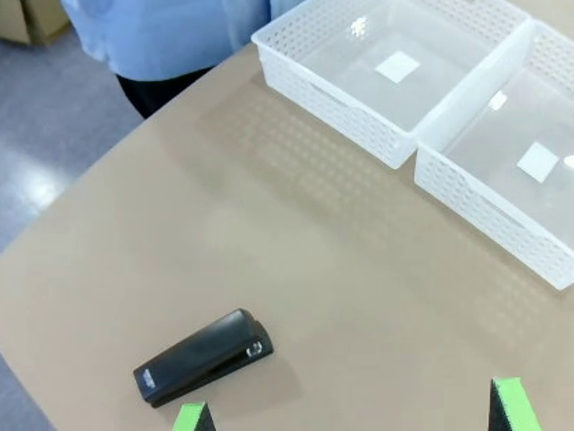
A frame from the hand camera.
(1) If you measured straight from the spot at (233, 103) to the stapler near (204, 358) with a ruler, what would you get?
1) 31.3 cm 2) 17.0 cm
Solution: 1
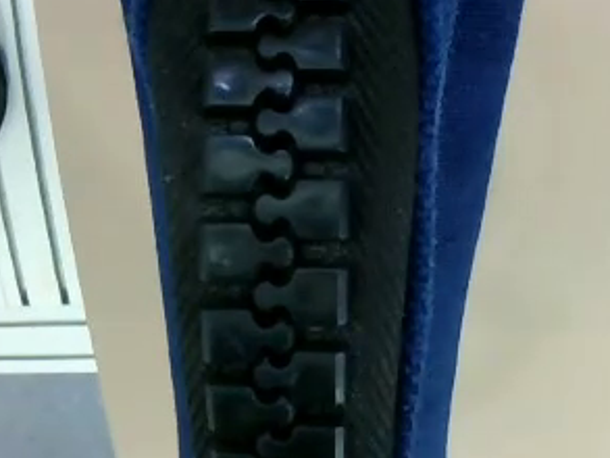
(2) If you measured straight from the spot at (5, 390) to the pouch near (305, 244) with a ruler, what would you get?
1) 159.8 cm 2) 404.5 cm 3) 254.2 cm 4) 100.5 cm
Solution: 1
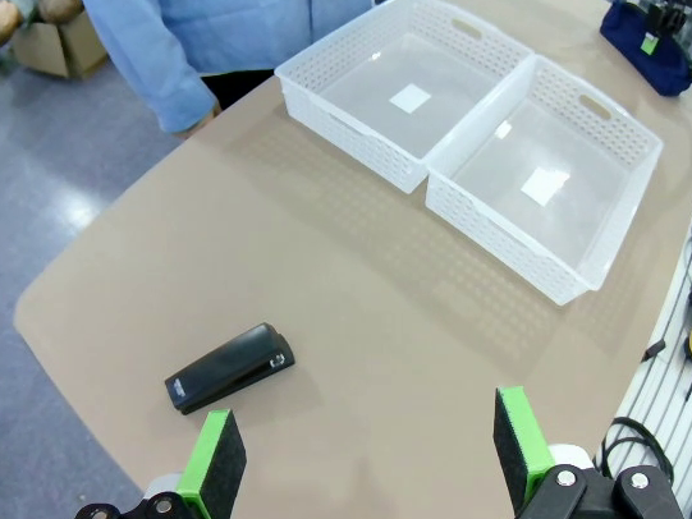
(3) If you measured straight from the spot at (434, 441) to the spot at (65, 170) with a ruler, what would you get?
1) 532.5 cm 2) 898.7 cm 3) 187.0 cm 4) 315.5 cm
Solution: 3
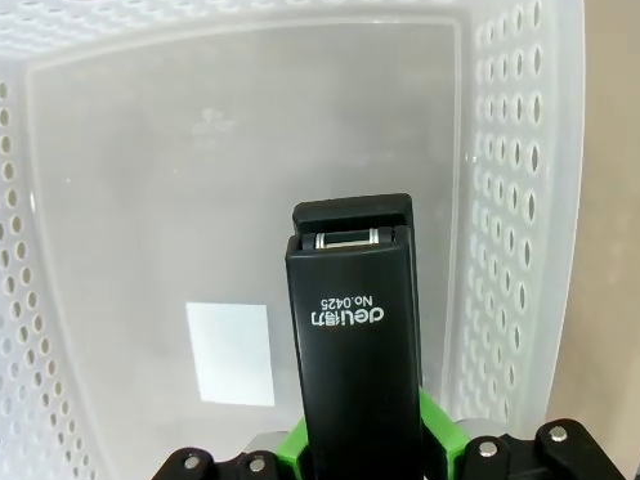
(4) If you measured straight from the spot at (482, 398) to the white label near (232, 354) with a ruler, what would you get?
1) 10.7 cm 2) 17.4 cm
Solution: 1
